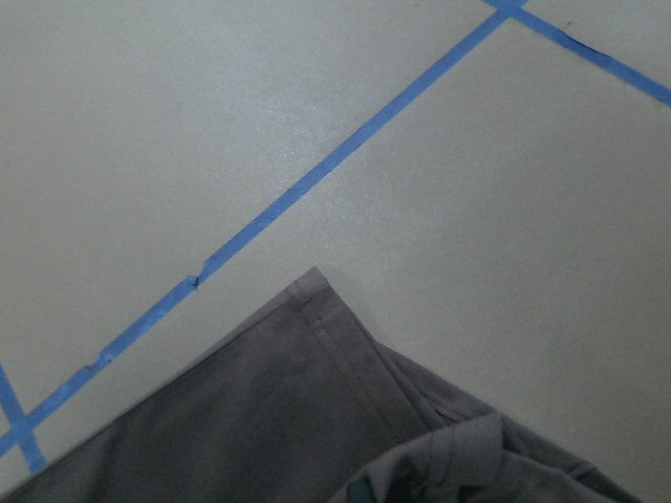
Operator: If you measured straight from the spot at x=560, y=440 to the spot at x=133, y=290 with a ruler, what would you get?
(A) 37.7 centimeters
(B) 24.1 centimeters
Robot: B
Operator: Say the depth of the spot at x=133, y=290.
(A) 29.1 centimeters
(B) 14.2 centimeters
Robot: A
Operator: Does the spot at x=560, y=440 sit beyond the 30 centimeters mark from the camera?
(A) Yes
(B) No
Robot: B
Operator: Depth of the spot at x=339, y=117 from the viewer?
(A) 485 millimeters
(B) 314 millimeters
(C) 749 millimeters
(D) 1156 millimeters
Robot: B
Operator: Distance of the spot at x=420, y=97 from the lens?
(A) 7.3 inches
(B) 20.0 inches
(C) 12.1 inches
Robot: C
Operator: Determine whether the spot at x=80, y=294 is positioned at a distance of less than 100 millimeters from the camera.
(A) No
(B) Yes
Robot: A
